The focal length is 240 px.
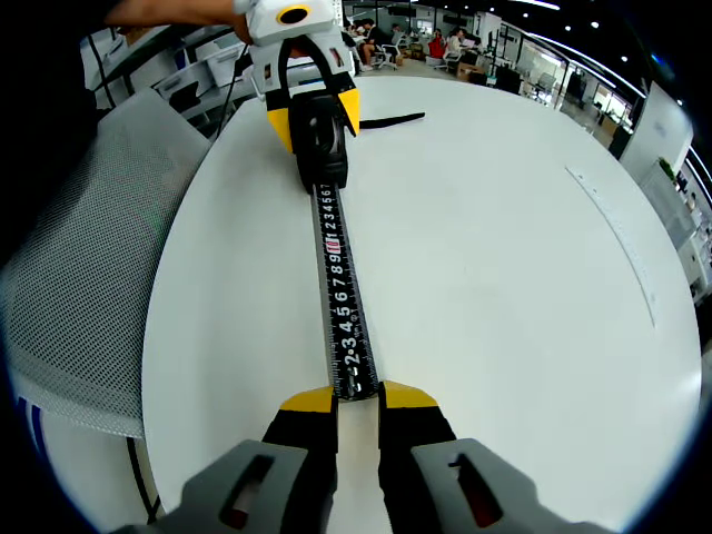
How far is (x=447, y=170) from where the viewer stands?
21.9 centimetres

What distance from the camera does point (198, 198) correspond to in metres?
0.222

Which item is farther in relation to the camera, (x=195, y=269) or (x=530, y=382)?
(x=195, y=269)

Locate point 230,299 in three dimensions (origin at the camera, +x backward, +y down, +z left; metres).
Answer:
(-0.157, 0.017, 0.095)

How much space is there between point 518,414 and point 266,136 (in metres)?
0.419

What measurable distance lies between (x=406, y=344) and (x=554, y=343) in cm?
11.9

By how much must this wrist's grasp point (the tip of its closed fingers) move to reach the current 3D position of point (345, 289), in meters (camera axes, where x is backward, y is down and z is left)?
(-0.022, -0.054, 0.013)

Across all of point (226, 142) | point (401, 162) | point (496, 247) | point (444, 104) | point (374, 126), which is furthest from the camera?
point (444, 104)

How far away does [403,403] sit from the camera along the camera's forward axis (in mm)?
84

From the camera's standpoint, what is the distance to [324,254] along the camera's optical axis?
159 mm

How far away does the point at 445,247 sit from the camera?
0.560 ft

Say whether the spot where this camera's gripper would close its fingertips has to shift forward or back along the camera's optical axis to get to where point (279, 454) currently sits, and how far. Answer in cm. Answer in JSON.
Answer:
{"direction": "back", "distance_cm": 7.5}

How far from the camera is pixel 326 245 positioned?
0.535ft

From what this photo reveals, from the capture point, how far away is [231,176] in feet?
0.774

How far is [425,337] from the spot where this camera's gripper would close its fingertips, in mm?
46

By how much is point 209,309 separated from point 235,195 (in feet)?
0.426

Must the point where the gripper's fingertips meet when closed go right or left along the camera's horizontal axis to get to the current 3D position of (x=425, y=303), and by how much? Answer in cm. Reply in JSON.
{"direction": "right", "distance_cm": 3.9}

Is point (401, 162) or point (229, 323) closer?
point (229, 323)

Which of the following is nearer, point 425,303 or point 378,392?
point 378,392

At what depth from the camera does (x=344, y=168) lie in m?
0.189

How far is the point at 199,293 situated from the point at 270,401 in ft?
0.346

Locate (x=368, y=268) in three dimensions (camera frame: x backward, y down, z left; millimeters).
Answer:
(-164, -6, -7)

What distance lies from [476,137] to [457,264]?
0.772 feet

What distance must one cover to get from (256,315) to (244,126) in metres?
0.365

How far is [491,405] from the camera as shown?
11.4 centimetres

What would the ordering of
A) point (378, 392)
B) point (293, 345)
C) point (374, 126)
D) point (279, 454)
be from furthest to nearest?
1. point (374, 126)
2. point (293, 345)
3. point (378, 392)
4. point (279, 454)

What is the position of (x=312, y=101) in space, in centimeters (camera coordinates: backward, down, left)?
(-15.0, -14.2, 3.8)
